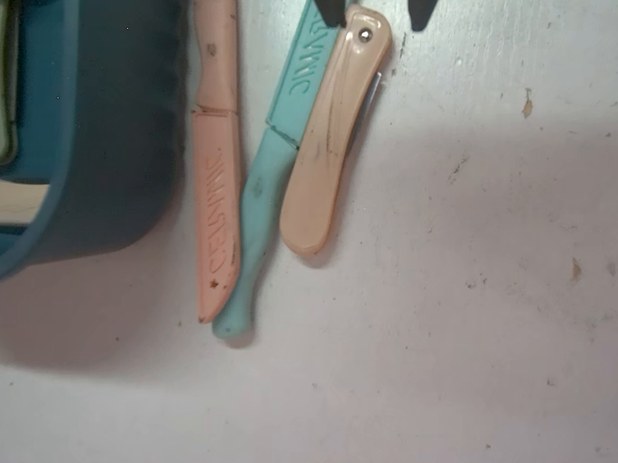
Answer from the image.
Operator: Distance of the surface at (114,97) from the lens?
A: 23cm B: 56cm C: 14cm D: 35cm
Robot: C
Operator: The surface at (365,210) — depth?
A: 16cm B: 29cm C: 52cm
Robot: A
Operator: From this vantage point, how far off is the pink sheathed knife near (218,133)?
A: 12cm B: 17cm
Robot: B
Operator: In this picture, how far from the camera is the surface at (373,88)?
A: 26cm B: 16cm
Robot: B
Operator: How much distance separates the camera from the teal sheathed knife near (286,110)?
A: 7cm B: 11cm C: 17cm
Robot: C
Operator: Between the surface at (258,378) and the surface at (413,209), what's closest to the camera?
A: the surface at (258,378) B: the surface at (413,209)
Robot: B
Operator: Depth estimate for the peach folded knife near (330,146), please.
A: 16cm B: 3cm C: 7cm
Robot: A
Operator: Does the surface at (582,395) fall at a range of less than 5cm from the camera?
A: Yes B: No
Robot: B
